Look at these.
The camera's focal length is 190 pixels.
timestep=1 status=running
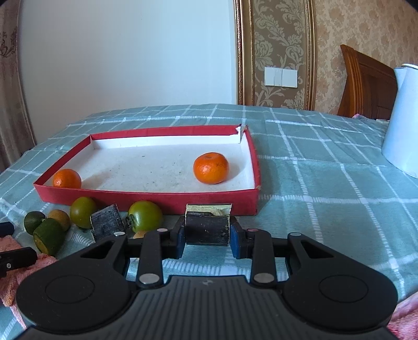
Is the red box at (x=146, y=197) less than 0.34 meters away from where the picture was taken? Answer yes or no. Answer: Yes
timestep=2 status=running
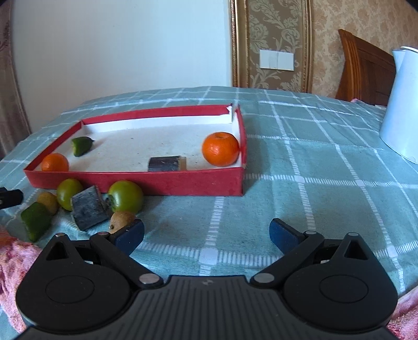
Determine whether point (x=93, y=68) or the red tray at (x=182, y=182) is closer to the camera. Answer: red tray at (x=182, y=182)
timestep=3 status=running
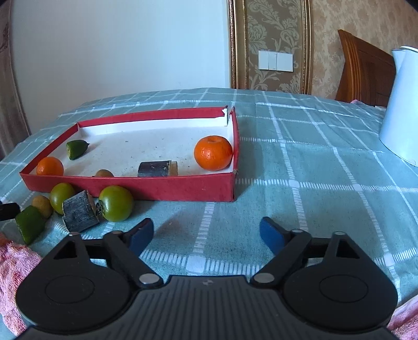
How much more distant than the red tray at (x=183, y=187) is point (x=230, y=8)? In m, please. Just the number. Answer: 0.404
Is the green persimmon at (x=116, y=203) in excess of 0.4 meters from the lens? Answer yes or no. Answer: No
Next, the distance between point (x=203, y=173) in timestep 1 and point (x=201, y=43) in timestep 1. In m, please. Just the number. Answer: 0.796
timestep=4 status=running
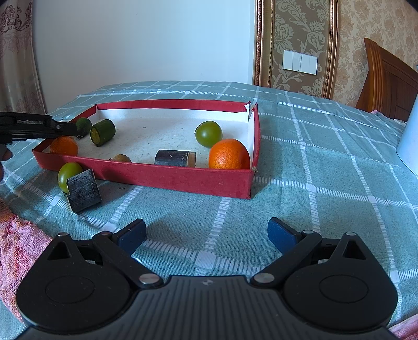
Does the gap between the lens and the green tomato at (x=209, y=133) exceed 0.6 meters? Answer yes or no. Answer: No
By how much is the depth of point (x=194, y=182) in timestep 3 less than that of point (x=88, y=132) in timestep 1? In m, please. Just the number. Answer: 0.321
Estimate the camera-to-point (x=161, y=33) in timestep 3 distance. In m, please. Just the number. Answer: 0.699
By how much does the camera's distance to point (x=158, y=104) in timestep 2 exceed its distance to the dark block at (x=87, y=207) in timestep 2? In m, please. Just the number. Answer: 0.331
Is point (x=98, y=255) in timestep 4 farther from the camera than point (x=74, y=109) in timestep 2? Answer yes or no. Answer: No
